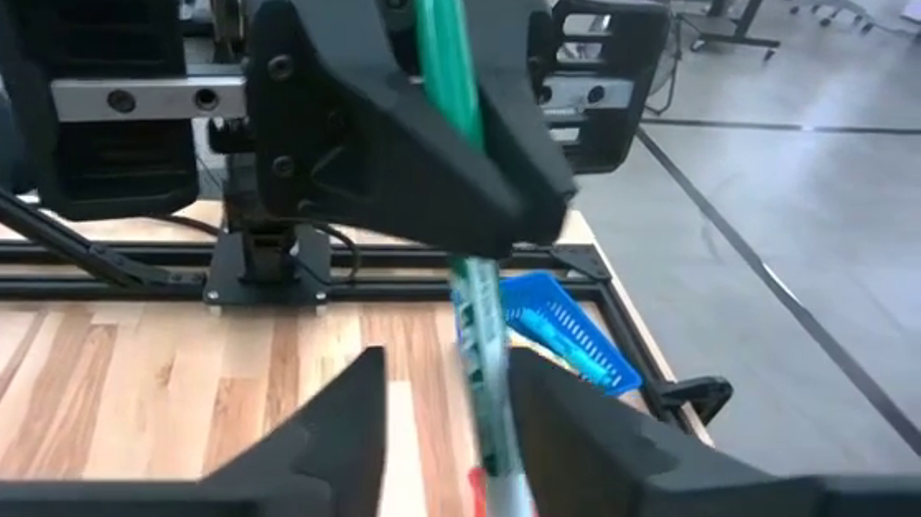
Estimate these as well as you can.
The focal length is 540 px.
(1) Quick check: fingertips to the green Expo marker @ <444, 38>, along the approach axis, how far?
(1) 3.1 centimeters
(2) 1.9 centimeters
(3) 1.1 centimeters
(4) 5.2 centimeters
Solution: 1
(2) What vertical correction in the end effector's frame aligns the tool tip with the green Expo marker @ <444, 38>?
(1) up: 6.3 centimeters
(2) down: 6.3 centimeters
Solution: 1
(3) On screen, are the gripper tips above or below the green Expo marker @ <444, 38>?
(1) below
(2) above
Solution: 1
